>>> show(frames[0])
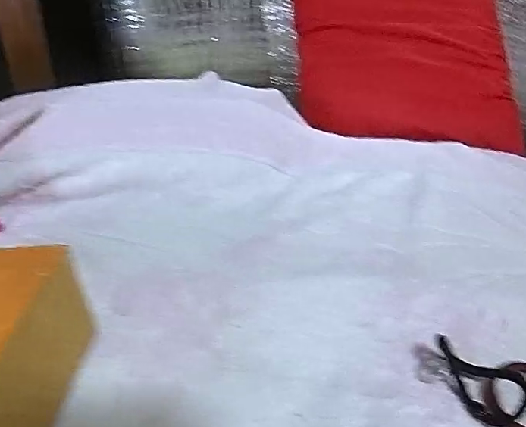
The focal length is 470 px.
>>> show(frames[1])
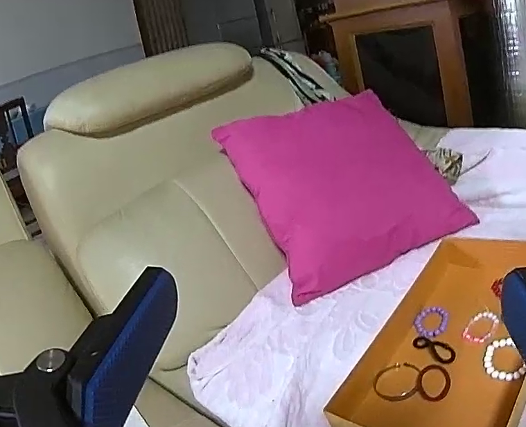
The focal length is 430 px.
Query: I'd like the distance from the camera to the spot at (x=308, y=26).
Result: about 193.2 inches
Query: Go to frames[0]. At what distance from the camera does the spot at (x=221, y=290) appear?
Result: about 12.1 inches
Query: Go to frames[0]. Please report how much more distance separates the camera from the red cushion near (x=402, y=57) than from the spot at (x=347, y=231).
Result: about 14.8 inches
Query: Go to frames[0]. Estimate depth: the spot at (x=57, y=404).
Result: about 8.2 inches
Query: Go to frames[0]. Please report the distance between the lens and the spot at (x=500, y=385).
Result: about 8.9 inches
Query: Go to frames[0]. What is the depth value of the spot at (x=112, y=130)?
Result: about 21.7 inches
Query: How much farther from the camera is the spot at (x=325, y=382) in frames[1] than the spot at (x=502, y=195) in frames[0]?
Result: 3.0 inches
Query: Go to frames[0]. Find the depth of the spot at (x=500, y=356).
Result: about 9.7 inches
